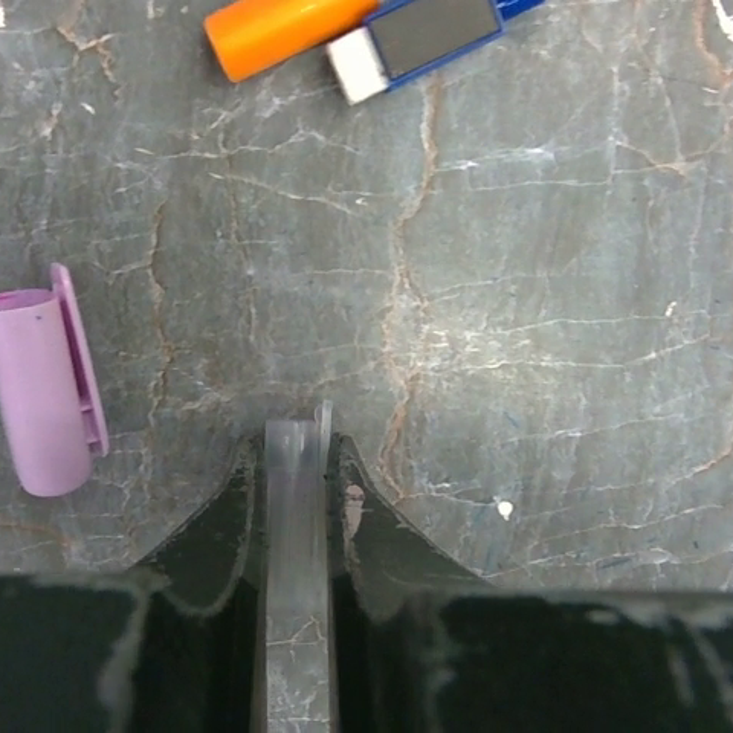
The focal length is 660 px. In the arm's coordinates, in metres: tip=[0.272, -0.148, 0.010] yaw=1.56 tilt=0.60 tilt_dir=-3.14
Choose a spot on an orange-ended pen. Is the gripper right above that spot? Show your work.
Orange-ended pen: pixel (271, 34)
Going straight down, the gripper lands at: (302, 446)
Gap right in the image ≈ -0.005 m
Gap up in the image ≈ 0.084 m
Image right, in the arm's axes = (cos(yaw), sin(yaw)) = (cos(1.56), sin(1.56)) = (0.011, 1.000)
Image up, in the arm's axes = (-sin(yaw), cos(yaw)) = (-1.000, 0.011)
Move = gap right * image right + gap up * image up = -0.005 * (0.011, 1.000) + 0.084 * (-1.000, 0.011) = (-0.084, -0.004) m
New position = tip + move = (0.272, -0.148) + (-0.084, -0.004) = (0.188, -0.152) m
Distance to move = sqrt((-0.084)^2 + (-0.004)^2) = 0.084 m
Lined up (within 0.02 m)? 0.084 >= 0.02, so no
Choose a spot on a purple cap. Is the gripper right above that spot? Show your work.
Purple cap: pixel (28, 319)
Going straight down, the gripper lands at: (302, 446)
Gap right in the image ≈ -0.048 m
Gap up in the image ≈ 0.034 m
Image right, in the arm's axes = (cos(yaw), sin(yaw)) = (cos(1.56), sin(1.56)) = (0.011, 1.000)
Image up, in the arm's axes = (-sin(yaw), cos(yaw)) = (-1.000, 0.011)
Move = gap right * image right + gap up * image up = -0.048 * (0.011, 1.000) + 0.034 * (-1.000, 0.011) = (-0.035, -0.048) m
New position = tip + move = (0.272, -0.148) + (-0.035, -0.048) = (0.237, -0.196) m
Distance to move = sqrt((-0.035)^2 + (-0.048)^2) = 0.059 m
Lined up (within 0.02 m)? 0.059 >= 0.02, so no
